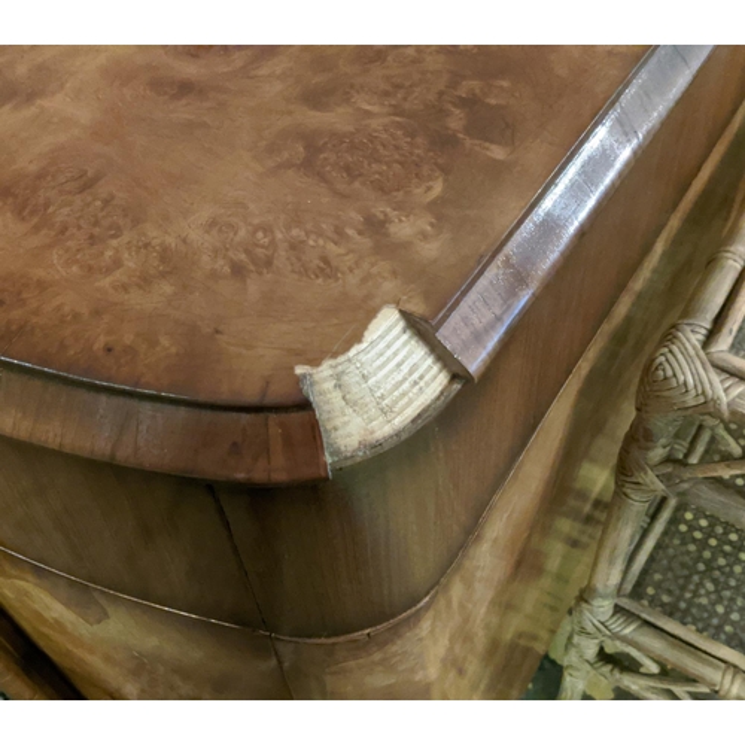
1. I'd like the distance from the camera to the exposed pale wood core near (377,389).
About 0.416 m from the camera.
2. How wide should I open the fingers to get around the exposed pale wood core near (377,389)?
About 0.036 m across.
